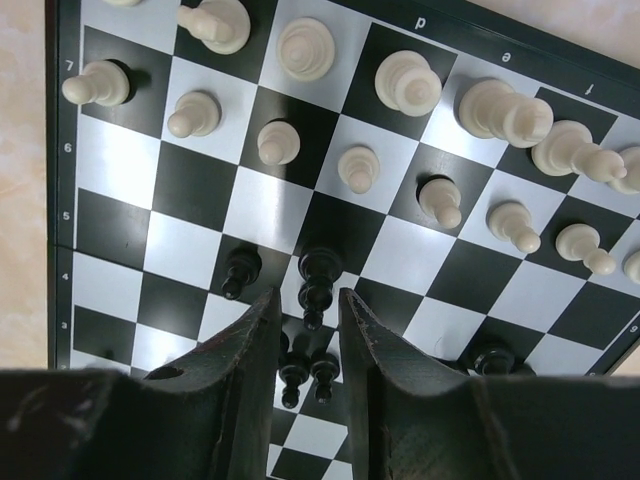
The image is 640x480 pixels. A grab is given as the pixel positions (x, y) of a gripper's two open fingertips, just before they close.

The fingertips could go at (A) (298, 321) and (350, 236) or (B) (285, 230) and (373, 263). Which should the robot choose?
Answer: A

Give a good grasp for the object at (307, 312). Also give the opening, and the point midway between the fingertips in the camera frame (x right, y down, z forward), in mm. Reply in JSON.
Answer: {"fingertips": [[271, 260], [355, 294]], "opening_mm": 40, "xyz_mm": [-2, 15, 170]}

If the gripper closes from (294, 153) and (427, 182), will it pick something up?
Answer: No

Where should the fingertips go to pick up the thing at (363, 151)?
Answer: [[354, 197], [363, 134]]

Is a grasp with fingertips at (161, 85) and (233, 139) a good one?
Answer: Yes

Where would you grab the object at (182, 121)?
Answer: [[168, 142], [229, 79]]

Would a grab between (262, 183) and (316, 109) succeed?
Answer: Yes

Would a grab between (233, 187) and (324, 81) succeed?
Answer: No

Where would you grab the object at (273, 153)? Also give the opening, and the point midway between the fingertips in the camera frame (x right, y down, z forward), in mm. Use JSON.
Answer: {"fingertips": [[237, 110], [322, 169]], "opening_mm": 37, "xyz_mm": [-14, -38, 144]}

